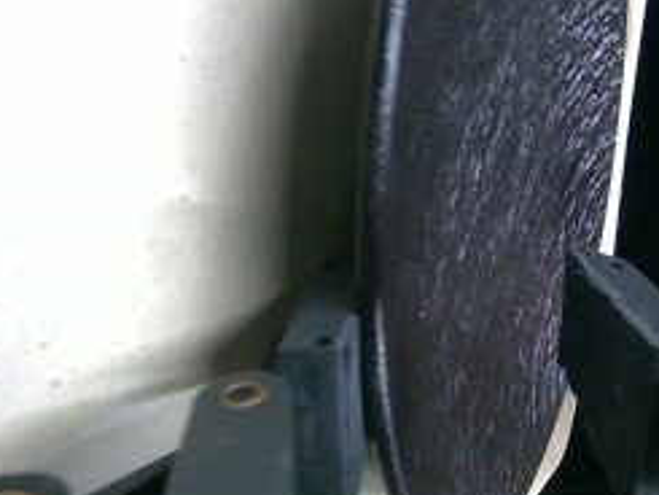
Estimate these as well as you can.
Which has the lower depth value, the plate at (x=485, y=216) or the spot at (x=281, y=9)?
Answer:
The spot at (x=281, y=9) is nearer.
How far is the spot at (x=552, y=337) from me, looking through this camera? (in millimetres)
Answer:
223 millimetres or so.
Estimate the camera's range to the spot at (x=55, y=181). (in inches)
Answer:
I'd say 2.7 inches.
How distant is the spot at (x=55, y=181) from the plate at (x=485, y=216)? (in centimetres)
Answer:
Looks like 11.5 centimetres.
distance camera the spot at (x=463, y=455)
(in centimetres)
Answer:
About 15.0 centimetres.
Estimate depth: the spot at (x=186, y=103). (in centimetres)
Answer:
It's roughly 8.3 centimetres from the lens.
